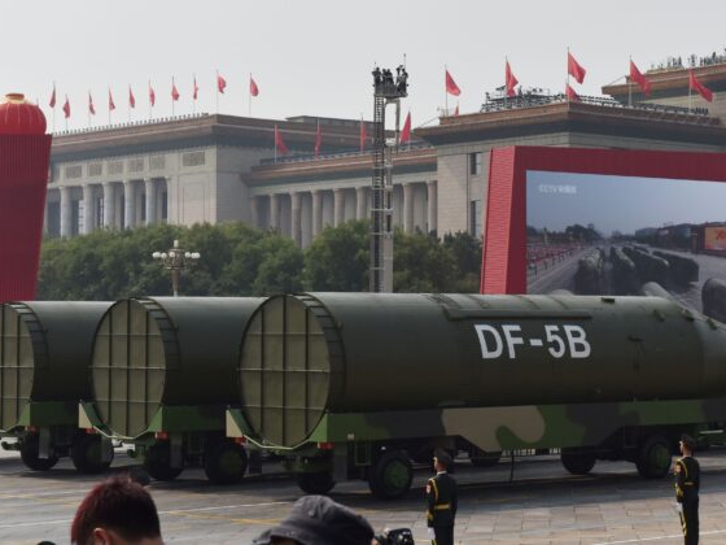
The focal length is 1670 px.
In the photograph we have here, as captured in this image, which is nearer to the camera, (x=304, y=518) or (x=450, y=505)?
(x=304, y=518)

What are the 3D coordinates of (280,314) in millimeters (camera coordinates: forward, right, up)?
(30674, -1514, -775)

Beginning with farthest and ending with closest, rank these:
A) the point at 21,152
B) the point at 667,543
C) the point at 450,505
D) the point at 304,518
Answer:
the point at 21,152 → the point at 667,543 → the point at 450,505 → the point at 304,518

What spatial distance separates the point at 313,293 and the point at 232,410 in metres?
3.38

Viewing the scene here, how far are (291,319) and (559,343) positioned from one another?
18.4 feet

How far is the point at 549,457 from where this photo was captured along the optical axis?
42918mm

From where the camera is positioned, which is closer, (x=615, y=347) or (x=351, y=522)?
(x=351, y=522)

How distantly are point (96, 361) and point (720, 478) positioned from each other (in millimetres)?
13624

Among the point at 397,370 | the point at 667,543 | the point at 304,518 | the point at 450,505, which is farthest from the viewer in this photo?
the point at 397,370

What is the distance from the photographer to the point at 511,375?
31906mm

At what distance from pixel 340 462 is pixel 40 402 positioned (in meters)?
9.50

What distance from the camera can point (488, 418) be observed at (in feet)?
104

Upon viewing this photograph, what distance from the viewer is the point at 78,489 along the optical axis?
34240 mm

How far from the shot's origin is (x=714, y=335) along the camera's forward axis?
117 ft

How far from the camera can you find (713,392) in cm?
3555

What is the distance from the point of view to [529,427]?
3223 centimetres

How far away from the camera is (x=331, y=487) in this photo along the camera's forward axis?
32.4 metres

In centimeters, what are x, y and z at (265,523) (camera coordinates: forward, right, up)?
(2763, -162, -416)

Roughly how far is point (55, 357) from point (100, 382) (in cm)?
212

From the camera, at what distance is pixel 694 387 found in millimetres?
35032

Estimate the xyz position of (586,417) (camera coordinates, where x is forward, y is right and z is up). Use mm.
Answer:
(33235, 4472, -2891)

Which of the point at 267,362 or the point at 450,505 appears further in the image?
the point at 267,362

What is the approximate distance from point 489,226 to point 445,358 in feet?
150
